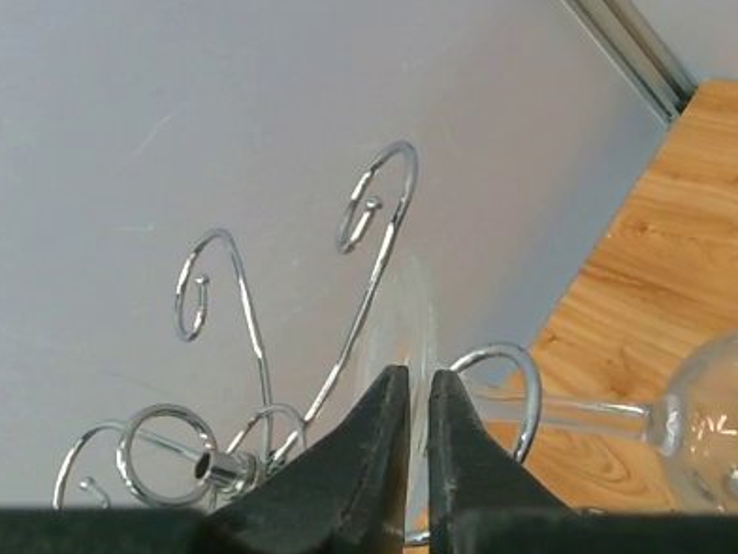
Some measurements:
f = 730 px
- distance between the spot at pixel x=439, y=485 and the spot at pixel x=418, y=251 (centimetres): 53.8
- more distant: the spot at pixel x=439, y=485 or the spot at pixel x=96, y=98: spot at pixel x=96, y=98
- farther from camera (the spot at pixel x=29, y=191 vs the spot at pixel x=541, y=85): spot at pixel x=541, y=85
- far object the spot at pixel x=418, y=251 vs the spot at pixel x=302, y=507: spot at pixel x=418, y=251
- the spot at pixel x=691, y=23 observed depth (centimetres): 57.6
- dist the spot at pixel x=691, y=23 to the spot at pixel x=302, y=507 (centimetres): 61.2
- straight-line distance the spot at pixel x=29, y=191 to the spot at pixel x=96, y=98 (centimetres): 7.2
